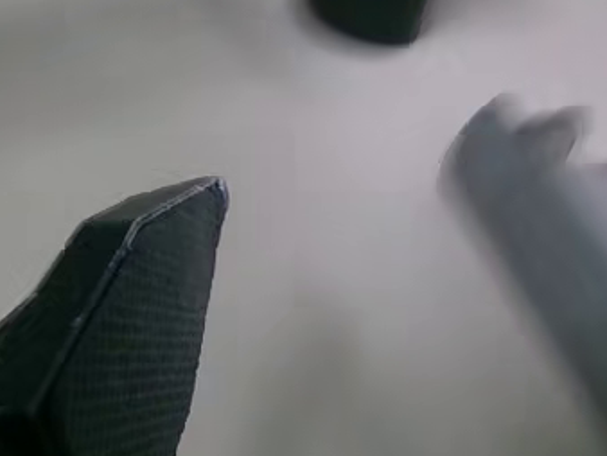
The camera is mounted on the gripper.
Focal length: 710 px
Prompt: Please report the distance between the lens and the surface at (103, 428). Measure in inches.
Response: Looks like 2.7 inches.

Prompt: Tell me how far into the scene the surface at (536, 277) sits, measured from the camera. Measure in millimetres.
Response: 208 millimetres.

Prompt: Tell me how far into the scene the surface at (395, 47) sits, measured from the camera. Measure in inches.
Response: Maybe 12.1 inches.

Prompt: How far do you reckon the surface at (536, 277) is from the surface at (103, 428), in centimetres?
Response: 16.4 centimetres or so.

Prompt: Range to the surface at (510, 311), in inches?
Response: Looks like 8.3 inches.

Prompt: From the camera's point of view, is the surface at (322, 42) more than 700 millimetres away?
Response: Nope

